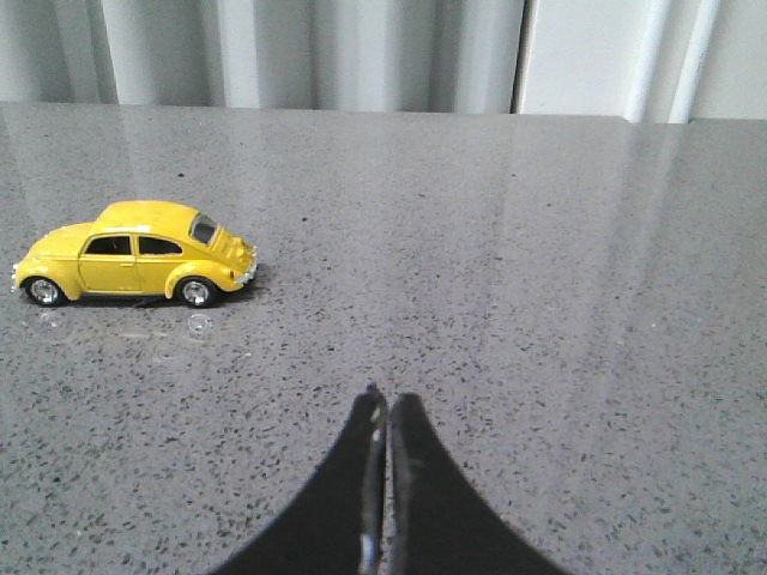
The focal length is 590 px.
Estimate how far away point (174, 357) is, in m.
0.247
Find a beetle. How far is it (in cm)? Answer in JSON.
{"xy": [134, 254], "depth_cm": 27.2}
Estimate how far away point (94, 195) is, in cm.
40.0
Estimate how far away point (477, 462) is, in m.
0.202
